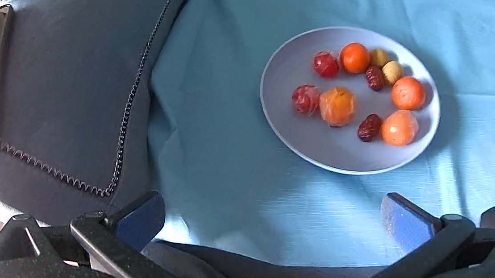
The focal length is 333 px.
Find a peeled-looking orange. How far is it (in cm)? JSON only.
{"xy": [400, 127], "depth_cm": 31.2}
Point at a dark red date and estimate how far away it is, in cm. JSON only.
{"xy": [374, 78], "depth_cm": 36.2}
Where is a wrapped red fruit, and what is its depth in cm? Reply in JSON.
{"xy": [326, 64], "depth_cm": 36.8}
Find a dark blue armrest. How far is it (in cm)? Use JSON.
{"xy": [84, 40], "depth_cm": 27.0}
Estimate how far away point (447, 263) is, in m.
0.070
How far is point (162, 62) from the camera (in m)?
0.389
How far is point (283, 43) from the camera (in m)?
0.416
